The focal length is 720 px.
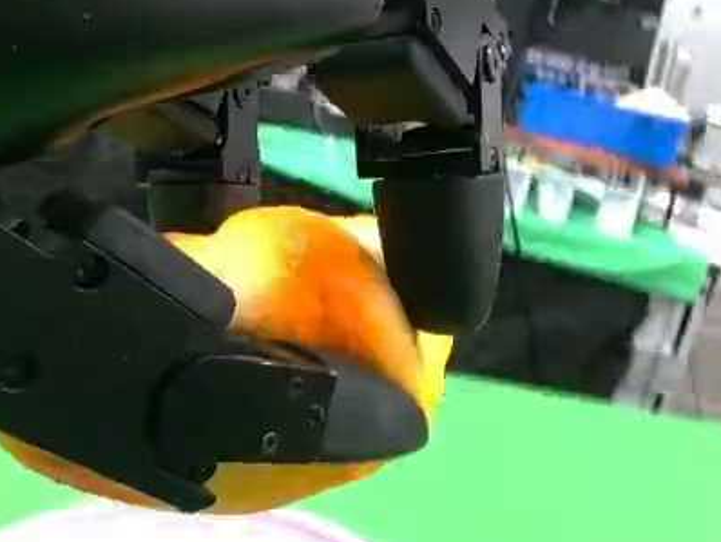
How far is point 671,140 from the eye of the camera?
3.153ft

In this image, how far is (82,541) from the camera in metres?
0.280

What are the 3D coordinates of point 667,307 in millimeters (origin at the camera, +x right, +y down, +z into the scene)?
(402, 48, 920)

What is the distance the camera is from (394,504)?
0.387 metres

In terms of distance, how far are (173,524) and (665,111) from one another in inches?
35.48

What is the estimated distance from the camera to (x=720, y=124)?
102.3cm

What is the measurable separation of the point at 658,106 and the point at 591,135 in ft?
0.347

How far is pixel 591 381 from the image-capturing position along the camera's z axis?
939mm

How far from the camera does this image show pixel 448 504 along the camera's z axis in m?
0.397

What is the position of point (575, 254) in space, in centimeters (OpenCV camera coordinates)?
(27.4, -2.1, 90.1)

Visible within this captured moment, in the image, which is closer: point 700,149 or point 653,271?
point 653,271

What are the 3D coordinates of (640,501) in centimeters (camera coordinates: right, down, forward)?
(17.3, 14.2, 44.0)

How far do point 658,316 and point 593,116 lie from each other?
287 millimetres

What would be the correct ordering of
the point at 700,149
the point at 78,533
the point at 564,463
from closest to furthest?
the point at 78,533 < the point at 564,463 < the point at 700,149

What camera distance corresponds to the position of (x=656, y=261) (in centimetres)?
89.8

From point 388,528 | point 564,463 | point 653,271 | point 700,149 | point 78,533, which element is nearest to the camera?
point 78,533

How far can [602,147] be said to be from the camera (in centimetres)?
98.0

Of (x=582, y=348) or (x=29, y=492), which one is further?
(x=582, y=348)

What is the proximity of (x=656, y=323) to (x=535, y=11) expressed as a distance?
66.34 inches

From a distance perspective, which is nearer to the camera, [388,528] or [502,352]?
[388,528]

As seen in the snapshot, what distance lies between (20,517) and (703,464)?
436 mm

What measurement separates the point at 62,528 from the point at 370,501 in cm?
16.1

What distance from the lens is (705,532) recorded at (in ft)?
1.379
